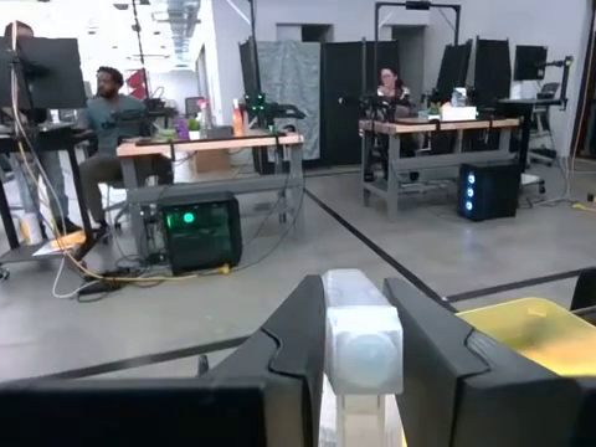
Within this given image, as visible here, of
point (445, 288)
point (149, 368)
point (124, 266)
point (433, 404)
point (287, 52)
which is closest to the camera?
point (433, 404)

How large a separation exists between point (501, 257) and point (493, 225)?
21.41 inches

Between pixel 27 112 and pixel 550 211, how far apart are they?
12.063 feet

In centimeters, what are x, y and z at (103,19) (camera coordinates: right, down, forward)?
(-187.7, -197.8, 398.7)

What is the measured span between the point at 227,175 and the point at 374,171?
153.6 centimetres

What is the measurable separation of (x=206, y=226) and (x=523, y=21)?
13.626 ft

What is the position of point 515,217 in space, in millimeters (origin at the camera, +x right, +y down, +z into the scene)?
(1666, -43, 2975)

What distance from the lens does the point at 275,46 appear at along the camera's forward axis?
404.1cm

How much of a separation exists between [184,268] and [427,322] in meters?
2.593

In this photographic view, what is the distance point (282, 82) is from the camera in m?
4.146

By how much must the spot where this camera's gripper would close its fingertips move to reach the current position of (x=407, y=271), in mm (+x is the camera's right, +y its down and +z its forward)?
(624, 258, 2200)

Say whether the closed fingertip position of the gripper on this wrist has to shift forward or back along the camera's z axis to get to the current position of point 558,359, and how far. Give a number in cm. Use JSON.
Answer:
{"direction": "forward", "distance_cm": 31.6}

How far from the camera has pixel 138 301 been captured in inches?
89.60

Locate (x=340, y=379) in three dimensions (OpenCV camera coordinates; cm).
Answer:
(0.9, 3.4, 8.7)

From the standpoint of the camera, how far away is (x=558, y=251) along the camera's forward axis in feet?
7.917

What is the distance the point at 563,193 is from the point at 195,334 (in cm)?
329.9

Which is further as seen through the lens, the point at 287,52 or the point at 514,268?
the point at 287,52

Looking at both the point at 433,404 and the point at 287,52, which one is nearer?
the point at 433,404

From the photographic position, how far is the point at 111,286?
8.007ft

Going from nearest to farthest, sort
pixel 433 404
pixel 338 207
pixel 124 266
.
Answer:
1. pixel 433 404
2. pixel 124 266
3. pixel 338 207

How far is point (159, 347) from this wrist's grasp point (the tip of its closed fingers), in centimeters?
194.0

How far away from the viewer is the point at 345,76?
4330mm

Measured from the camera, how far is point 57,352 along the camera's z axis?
188.3 centimetres

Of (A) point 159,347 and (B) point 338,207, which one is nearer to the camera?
(A) point 159,347

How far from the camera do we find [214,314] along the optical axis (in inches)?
81.98

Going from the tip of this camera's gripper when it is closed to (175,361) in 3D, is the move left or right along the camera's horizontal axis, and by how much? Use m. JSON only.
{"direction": "left", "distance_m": 0.542}

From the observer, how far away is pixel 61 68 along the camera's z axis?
7.895 feet
